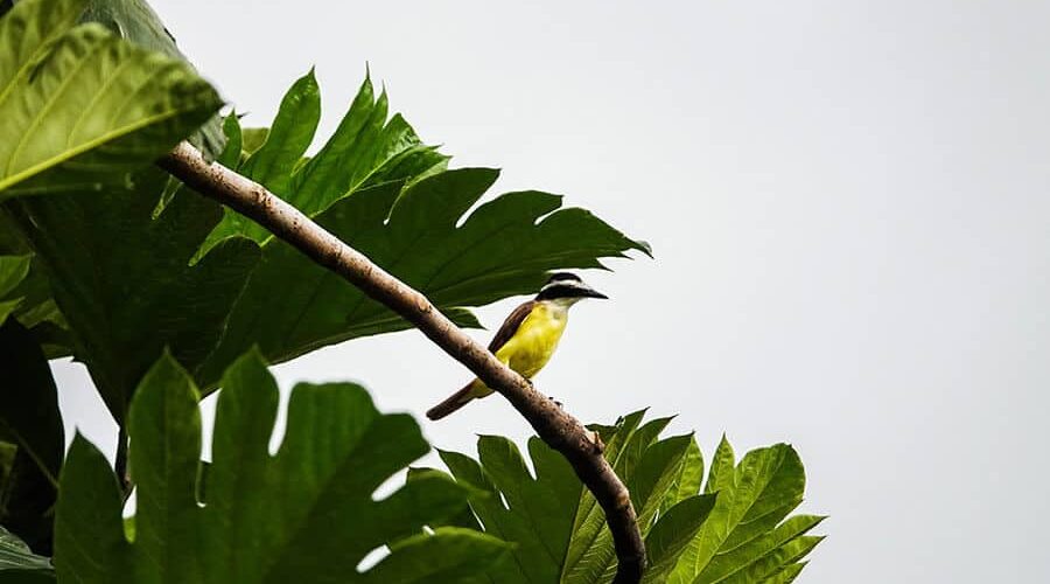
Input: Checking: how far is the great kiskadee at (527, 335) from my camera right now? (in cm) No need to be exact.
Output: 203 cm.
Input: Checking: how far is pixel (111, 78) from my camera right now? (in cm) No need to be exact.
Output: 106 cm.
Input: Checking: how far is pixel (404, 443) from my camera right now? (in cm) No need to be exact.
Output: 110 cm.
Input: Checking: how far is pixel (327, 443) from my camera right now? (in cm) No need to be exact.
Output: 111 cm.
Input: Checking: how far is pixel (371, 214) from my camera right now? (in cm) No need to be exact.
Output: 137 cm.
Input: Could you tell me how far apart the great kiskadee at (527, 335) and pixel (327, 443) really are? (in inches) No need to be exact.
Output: 36 in.
